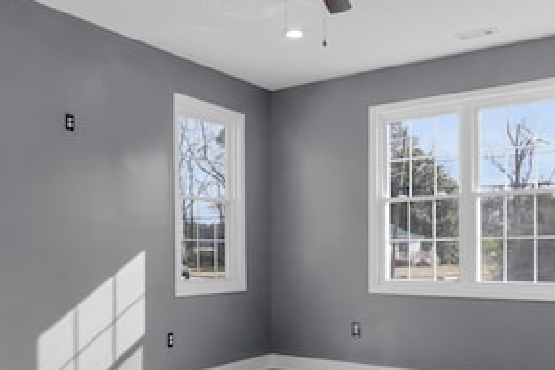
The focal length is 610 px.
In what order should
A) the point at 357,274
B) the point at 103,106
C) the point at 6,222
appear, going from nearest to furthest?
the point at 6,222, the point at 103,106, the point at 357,274

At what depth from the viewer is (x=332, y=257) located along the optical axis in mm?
5946

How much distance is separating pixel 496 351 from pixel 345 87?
2.80 m

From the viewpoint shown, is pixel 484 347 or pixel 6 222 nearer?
pixel 6 222

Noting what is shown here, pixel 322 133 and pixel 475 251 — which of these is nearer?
pixel 475 251

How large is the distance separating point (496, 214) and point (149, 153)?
9.65ft

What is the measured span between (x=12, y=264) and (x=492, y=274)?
3.75m

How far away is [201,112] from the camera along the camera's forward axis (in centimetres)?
568

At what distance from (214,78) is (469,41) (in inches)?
88.9

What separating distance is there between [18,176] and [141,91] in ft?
4.49

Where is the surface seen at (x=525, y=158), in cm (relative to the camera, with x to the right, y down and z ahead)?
(203, -19, 508)

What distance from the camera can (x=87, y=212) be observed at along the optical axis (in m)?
4.50

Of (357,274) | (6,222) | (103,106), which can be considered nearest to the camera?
(6,222)

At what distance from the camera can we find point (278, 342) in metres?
6.18

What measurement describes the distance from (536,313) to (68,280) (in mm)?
3629

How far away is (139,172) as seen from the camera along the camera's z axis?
196 inches

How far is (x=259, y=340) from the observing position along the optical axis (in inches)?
239

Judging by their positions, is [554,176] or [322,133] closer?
[554,176]

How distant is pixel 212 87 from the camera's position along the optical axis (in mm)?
5815

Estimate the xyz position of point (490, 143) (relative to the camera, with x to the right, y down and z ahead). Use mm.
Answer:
(1799, -328, 5262)

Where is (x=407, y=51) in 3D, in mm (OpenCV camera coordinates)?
(1092, -1100, 5333)

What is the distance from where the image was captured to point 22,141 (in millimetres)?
4101

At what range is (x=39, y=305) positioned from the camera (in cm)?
408
